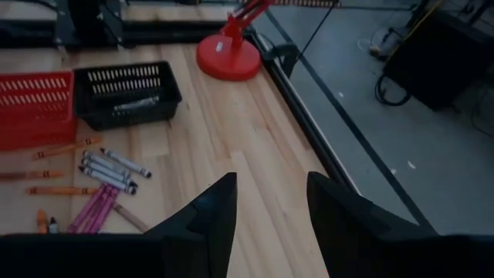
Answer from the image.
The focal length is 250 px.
How far is it, along the gripper's heading, from the fingertips to the grey crayon @ x=126, y=162?
=> 242 mm.
Whether the grey-silver crayon @ x=89, y=155 is to the gripper's right.
=> No.
How much farther forward along the gripper's pointing direction is the grey-silver crayon @ x=89, y=155 than the fingertips?
=> 244 mm.
Exercise: find the lateral displacement from the fingertips to the grey crayon @ x=126, y=162.
=> 197 mm left.
